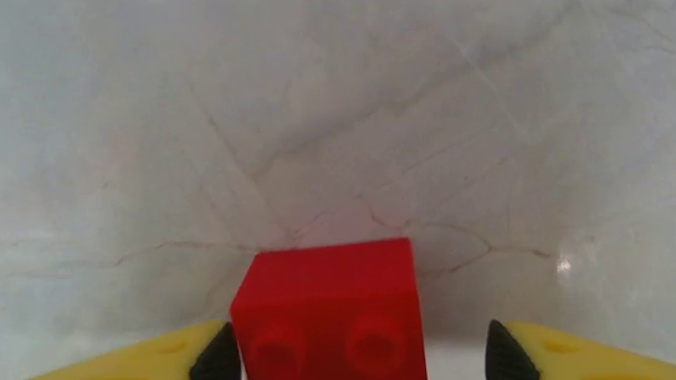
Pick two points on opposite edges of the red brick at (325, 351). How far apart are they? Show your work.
Real size ~ 3.0 cm
Endpoints: (242, 360), (423, 342)
Size in the image = sqrt((423 - 242)**2 + (360 - 342)**2) = 182 px
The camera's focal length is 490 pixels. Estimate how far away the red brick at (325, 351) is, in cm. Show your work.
Distance = focal length * real size / size in the image = 490 * 3.0 / 182 = 8.1 cm
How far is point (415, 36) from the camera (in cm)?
8.5
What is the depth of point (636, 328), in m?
0.10
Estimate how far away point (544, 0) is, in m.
0.08
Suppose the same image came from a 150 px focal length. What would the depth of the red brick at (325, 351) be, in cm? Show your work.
Distance = focal length * real size / size in the image = 150 * 3.0 / 182 = 2.5 cm
